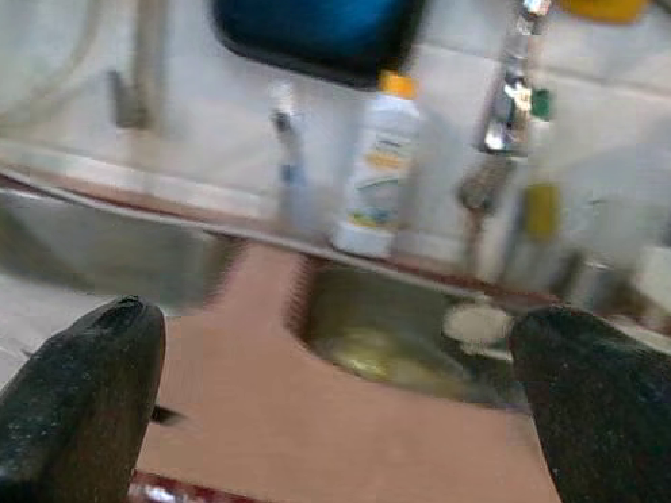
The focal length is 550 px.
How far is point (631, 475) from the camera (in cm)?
6.9
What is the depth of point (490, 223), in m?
0.681
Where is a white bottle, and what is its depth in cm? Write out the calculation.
Location: (383, 168)
Edges: (357, 255), (406, 76)
Size in pixels = √((406 - 357)² + (255 - 76)²) = 186 px
Real size ≈ 22.3 cm
Distance = focal length × real size / size in pixels = 550 × 22.3 / 186 = 65.9 cm
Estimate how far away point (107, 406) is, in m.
0.072
